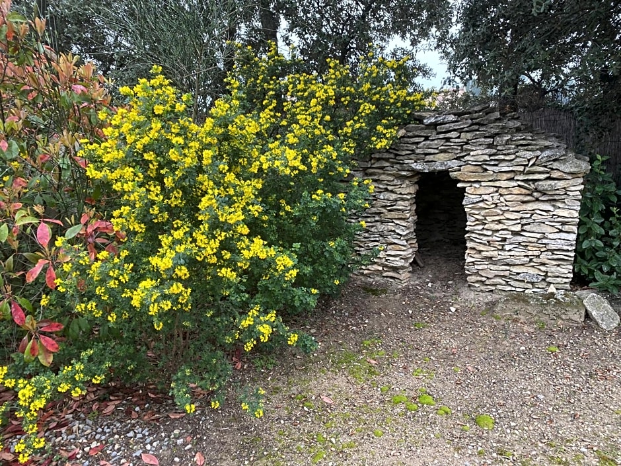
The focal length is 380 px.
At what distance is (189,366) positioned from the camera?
2.43m

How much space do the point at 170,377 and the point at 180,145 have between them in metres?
1.62

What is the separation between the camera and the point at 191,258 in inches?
80.7

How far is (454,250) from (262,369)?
13.3 ft

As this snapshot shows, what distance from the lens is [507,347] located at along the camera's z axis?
3.50 metres

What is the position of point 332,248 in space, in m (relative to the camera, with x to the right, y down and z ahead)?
(0.20, 0.14, 3.37)

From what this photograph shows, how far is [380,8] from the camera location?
5.40 metres

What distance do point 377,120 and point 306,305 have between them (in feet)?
7.82

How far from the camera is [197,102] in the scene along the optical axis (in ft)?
14.9

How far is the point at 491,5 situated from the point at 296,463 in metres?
4.43

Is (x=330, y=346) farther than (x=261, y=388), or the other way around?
(x=330, y=346)

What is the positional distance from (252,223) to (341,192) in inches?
52.3

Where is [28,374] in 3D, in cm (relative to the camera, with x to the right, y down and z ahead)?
(-172, 86, 233)

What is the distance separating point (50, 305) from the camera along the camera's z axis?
2.29 m

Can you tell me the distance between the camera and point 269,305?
9.73 ft

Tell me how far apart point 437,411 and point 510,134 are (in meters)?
2.98

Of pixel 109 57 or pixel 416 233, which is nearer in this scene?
pixel 109 57

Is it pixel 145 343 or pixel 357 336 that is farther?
pixel 357 336

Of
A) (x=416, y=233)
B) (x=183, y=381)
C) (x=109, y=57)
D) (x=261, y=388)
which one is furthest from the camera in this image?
(x=416, y=233)

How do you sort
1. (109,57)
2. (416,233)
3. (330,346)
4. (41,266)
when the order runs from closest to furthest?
(41,266), (330,346), (109,57), (416,233)

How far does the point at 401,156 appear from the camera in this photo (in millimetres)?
4586

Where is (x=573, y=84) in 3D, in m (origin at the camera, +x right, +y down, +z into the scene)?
(2.99, -1.69, 4.34)

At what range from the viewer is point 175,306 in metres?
2.01
